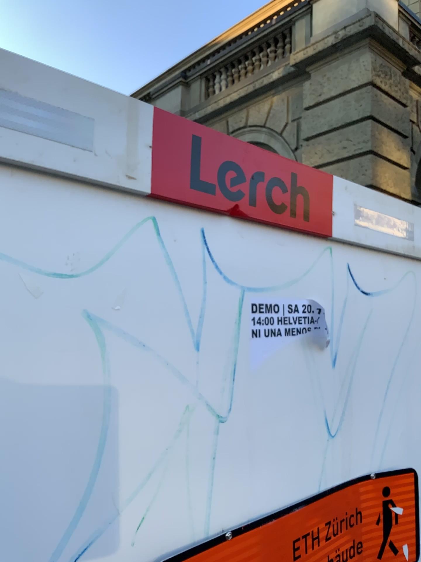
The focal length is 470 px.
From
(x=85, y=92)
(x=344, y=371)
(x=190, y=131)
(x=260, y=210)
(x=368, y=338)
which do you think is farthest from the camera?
(x=368, y=338)

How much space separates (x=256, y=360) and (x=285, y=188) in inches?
14.3

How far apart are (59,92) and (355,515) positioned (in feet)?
3.62

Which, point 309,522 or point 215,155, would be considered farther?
point 309,522

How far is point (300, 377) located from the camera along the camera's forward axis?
1025mm

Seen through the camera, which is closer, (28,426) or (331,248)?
(28,426)

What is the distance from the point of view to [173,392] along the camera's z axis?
80cm

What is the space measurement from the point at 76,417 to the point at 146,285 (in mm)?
230

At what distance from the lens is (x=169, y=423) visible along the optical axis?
2.58 feet

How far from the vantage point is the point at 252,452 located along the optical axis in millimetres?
910

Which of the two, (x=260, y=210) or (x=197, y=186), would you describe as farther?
(x=260, y=210)

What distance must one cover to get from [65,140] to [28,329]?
10.6 inches

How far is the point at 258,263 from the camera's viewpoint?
3.15 ft

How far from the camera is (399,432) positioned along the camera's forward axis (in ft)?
4.18

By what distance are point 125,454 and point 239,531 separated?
294 millimetres

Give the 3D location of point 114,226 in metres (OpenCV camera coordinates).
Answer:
(-0.15, -0.08, 0.74)

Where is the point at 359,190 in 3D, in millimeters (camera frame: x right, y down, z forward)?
(394, -220, 1240)

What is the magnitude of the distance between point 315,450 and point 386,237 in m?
0.58

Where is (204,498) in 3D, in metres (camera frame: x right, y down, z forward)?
(-0.01, 0.39, 0.82)

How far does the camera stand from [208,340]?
857mm

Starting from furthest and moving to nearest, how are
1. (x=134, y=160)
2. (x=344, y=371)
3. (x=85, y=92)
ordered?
(x=344, y=371), (x=134, y=160), (x=85, y=92)

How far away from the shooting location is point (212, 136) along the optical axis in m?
0.85

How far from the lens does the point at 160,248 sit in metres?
0.80
